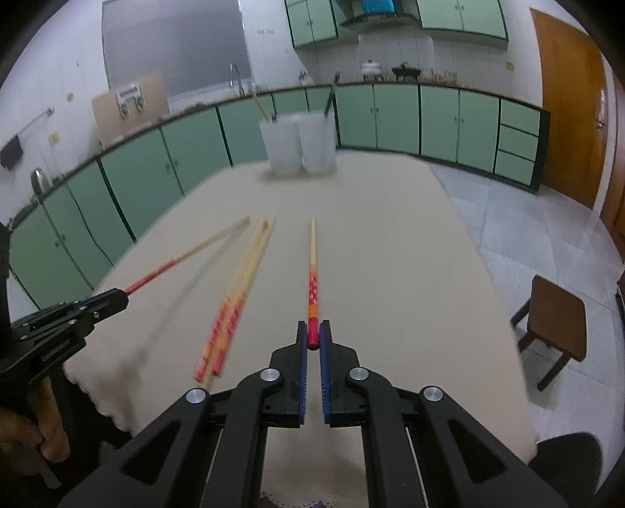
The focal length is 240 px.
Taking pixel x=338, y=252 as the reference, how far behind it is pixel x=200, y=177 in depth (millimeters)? 1207 millimetres
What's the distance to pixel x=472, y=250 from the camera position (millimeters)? 246 millimetres
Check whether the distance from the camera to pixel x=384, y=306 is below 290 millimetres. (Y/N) Y
